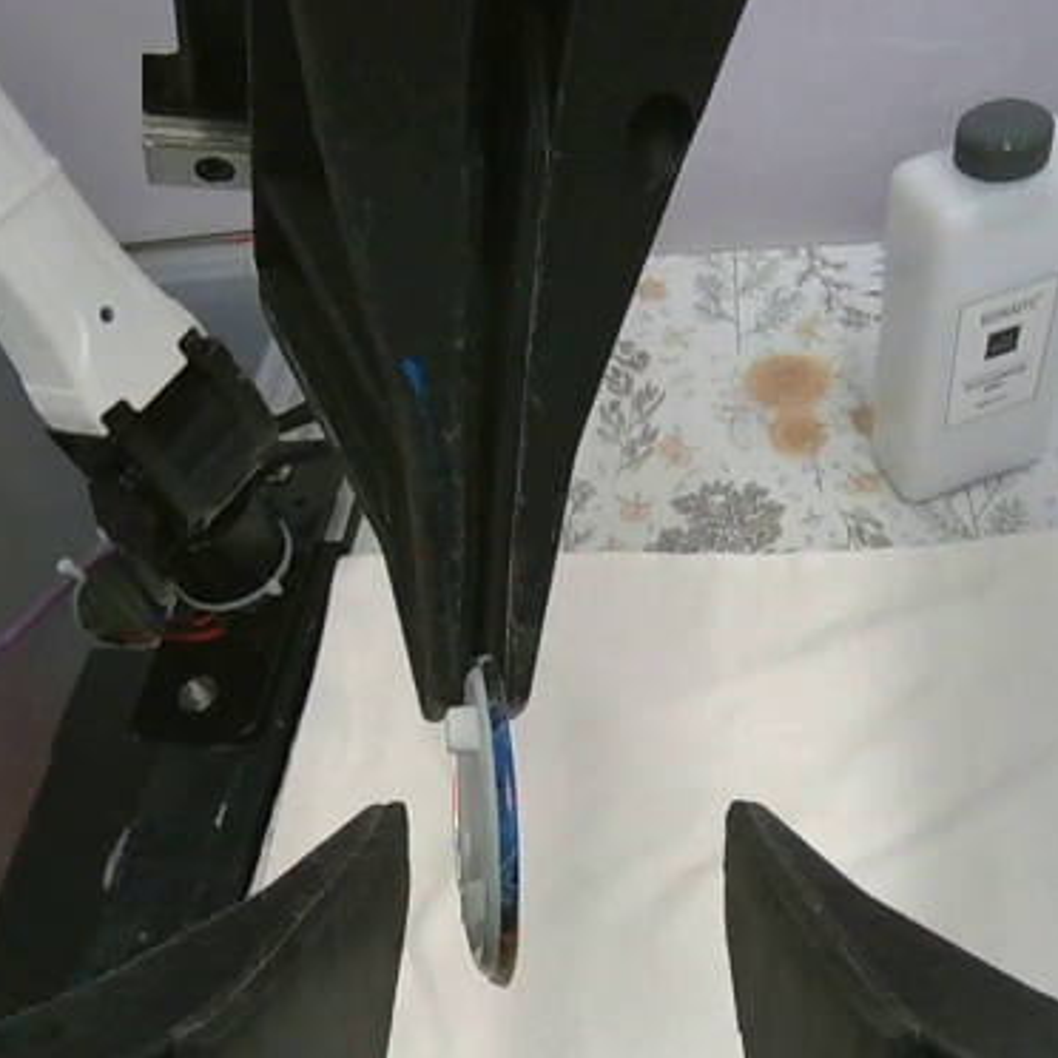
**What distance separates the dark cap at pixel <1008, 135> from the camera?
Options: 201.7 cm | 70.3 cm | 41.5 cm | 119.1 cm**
41.5 cm

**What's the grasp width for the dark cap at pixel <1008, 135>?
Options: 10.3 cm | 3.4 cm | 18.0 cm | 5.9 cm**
3.4 cm

